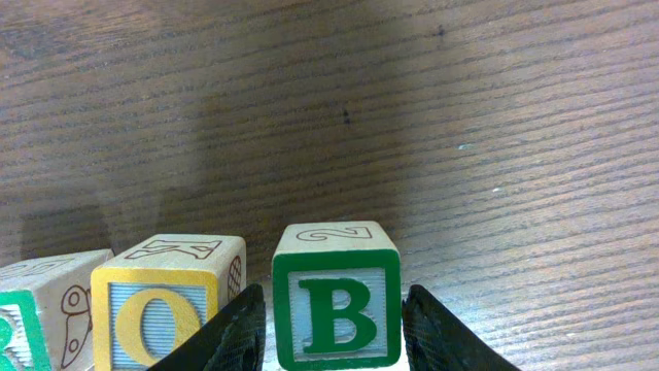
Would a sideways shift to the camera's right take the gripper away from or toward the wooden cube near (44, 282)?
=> away from
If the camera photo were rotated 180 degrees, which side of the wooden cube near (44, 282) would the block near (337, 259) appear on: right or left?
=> left
